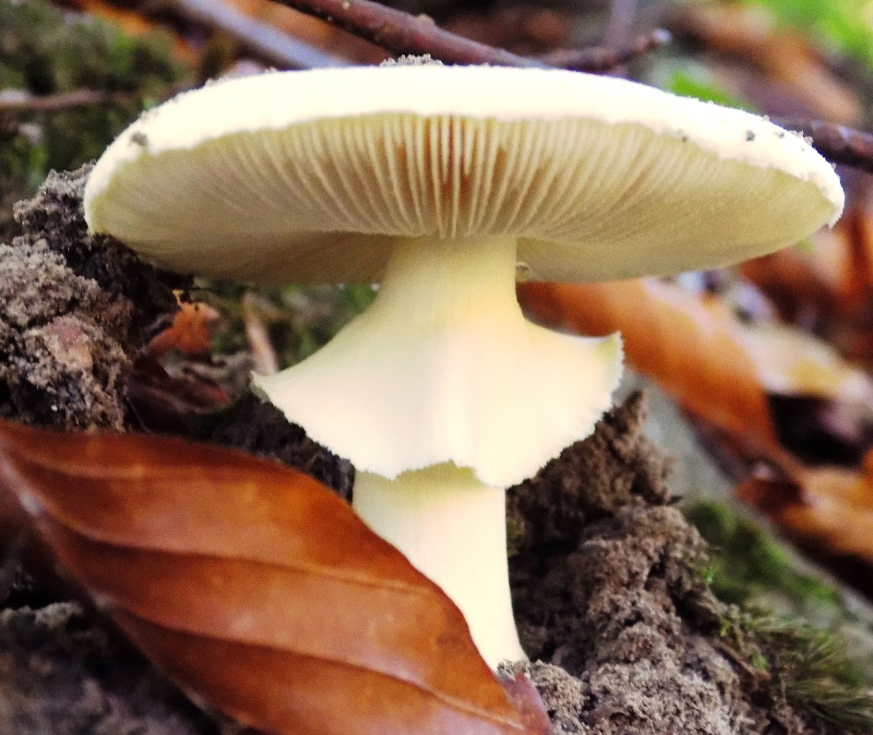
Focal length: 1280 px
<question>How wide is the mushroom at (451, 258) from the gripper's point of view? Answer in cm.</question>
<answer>6.8cm.</answer>
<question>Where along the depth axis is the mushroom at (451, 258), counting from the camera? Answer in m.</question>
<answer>0.123m.</answer>
